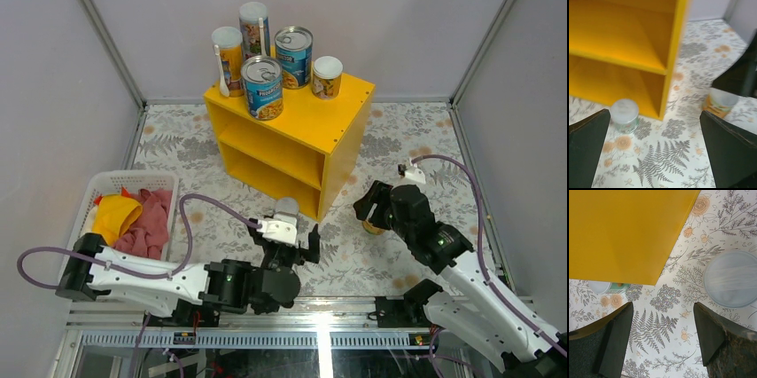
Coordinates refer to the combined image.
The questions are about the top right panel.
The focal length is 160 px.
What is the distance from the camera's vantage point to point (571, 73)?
0.499 metres

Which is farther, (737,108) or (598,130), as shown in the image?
(737,108)

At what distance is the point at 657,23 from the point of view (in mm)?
393

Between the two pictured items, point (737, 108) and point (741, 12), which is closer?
point (737, 108)

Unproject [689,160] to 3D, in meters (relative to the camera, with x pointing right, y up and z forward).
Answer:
(0.065, -0.162, 0.386)

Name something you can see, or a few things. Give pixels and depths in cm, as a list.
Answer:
- small green-labelled can [625,115]: 36.5 cm

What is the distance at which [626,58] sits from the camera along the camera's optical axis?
0.986 feet

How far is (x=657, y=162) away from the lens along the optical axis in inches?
14.76

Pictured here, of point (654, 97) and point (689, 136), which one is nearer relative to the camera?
point (689, 136)

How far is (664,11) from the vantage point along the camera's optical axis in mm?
432

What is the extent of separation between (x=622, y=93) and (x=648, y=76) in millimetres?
102

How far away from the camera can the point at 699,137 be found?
1.390 ft

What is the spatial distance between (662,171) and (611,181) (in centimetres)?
11.5

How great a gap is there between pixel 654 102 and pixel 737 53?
1.443ft

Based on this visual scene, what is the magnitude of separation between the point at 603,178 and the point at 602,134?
27.1cm

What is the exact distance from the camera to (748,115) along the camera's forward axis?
484 mm

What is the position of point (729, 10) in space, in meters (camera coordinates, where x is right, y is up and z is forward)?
(0.348, 0.435, 0.831)

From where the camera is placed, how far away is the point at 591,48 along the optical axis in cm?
30.9
